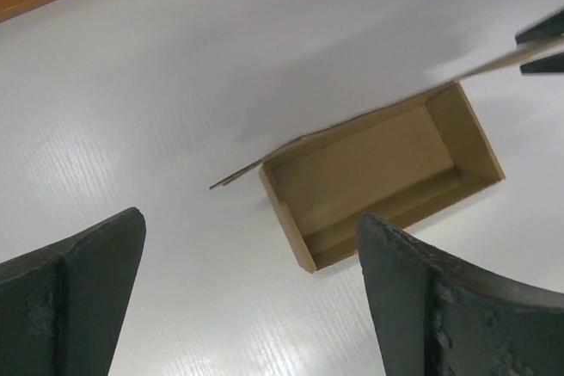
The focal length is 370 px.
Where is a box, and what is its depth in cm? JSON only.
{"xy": [382, 174], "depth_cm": 34.6}
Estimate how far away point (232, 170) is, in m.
0.34
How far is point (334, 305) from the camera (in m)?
0.33
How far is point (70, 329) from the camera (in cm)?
9.3
